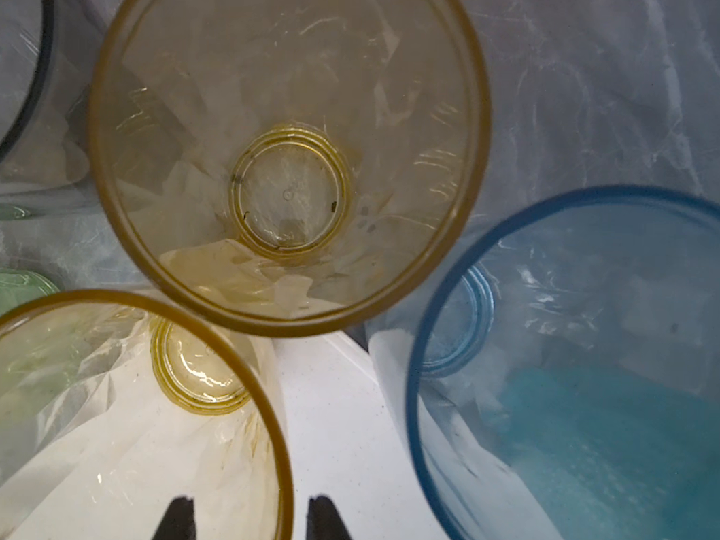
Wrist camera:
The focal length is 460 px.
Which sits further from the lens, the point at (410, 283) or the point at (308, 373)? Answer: Between the point at (308, 373) and the point at (410, 283), the object deeper in the scene is the point at (308, 373).
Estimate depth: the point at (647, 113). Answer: The scene depth at the point at (647, 113) is 10.0in.
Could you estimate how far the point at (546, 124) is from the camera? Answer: Measured from the camera, the point at (546, 124) is 9.8in away.
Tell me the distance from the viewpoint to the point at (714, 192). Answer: Seen from the camera, the point at (714, 192) lies at a depth of 10.3in.
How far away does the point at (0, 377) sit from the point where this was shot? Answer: The point at (0, 377) lies at roughly 3.7in from the camera.
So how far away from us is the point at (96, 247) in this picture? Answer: Along the camera's viewing axis, the point at (96, 247) is 8.5in out.
